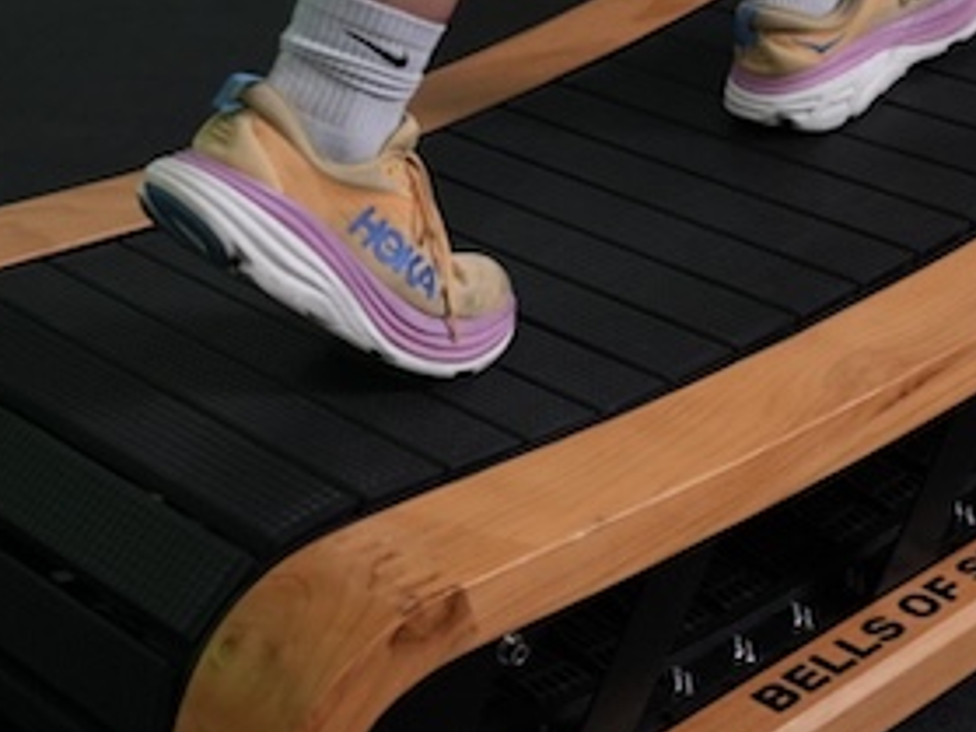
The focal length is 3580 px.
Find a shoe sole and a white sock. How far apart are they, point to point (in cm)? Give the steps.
Shoe sole: at (309, 267), depth ≈ 225.4 cm
White sock: at (351, 68), depth ≈ 230.1 cm
Offset across the image ≈ 13.0 cm
Depth offset = 230.1 - 225.4 = 4.7 cm
Total distance = sqrt(offset across the image^2 + depth offset^2) = sqrt(13.0^2 + 4.7^2) = 13.8 cm
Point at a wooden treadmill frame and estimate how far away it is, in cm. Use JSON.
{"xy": [760, 450], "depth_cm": 234.4}
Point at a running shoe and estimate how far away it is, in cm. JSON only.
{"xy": [334, 236], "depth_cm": 227.6}
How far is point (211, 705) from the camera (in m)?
2.156
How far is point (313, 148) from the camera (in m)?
2.294
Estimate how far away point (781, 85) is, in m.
2.802
